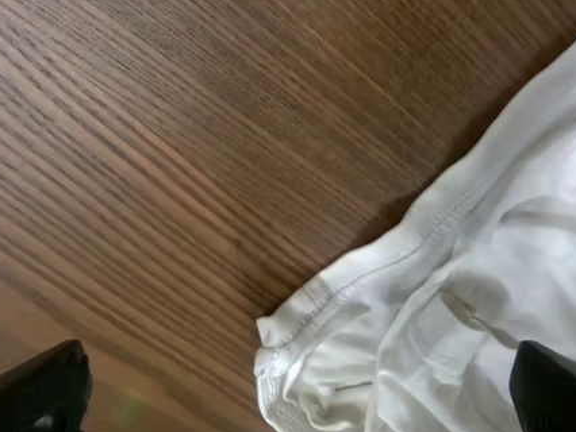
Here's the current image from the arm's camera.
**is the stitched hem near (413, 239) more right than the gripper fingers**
yes

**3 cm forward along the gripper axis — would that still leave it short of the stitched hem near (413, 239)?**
yes

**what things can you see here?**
there's a rumpled cloth, a wood-grain surface and two dark gripper tips.

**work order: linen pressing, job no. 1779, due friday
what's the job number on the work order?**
job no. 1779

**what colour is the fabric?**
it's white.

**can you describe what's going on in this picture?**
a crumpled piece of pale fabric lies on a brown surface with a wood grain pattern. its stitched edge runs diagonally across the view, and the rest is bunched up in folds. dark gripper tips poke in at the lower left and lower right.

